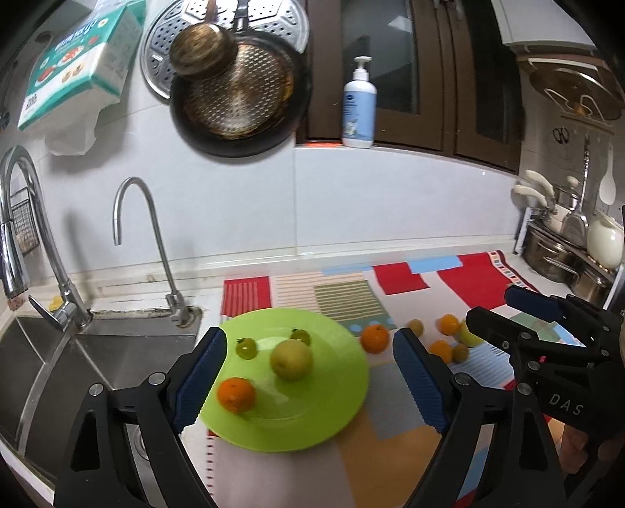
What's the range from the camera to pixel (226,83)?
It's 10.1 in away.
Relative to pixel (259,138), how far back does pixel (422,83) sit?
Something like 2.6 in.
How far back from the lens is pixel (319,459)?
Approximately 7.0 in.
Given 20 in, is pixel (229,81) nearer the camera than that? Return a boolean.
true
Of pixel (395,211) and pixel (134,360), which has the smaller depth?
Pixel (134,360) is nearer.
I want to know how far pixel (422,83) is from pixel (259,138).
Around 16.2 in, point to point.
